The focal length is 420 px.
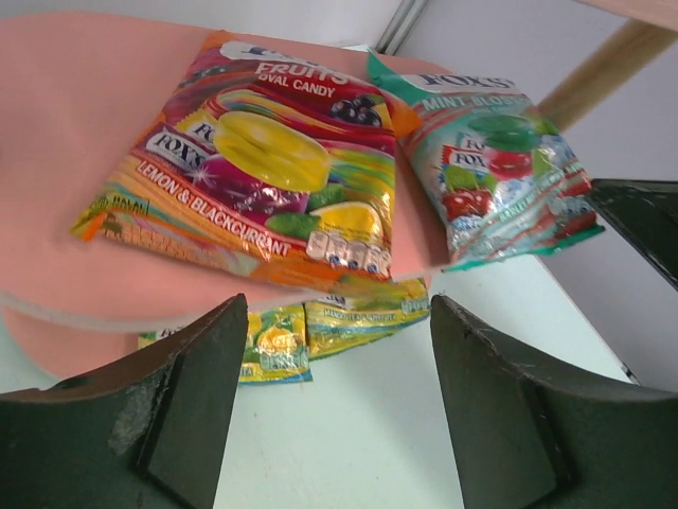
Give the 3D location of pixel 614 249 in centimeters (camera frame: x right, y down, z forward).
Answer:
(39.2, -1.2, 59.0)

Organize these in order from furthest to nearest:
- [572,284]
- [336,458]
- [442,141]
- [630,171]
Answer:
[572,284]
[630,171]
[336,458]
[442,141]

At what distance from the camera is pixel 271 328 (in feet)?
1.078

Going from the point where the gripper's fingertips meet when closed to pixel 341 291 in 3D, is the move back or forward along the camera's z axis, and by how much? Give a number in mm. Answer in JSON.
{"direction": "forward", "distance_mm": 33}

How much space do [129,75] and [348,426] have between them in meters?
0.317

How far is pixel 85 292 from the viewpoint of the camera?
15.5 centimetres

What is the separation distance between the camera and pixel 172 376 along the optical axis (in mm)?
86

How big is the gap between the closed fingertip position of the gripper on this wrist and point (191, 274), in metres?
0.068

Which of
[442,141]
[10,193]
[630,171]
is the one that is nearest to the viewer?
[10,193]

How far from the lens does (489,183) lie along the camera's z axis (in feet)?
0.788

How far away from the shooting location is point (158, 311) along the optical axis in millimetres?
165

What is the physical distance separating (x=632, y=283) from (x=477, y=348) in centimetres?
62.7

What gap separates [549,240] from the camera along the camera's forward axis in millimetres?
263

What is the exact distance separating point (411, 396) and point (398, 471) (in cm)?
7.1

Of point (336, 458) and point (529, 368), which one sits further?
point (336, 458)

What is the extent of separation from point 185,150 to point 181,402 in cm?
11.7

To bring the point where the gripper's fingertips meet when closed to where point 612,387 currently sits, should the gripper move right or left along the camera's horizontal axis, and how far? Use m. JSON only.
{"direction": "right", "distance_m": 0.047}

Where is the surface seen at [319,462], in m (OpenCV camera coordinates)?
(-0.020, 0.174, 0.350)

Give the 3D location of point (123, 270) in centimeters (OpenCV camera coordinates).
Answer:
(-8.7, 0.5, 16.3)

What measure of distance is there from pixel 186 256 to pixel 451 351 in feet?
0.361

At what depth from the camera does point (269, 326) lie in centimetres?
32.8

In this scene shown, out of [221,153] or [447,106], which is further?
[447,106]

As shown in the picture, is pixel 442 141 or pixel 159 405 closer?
pixel 159 405

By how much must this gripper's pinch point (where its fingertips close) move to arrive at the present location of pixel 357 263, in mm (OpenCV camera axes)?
(8, -15, 25)

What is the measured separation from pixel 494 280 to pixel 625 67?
1.051 feet

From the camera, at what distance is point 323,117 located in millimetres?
186

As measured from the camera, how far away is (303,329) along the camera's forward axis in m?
0.339
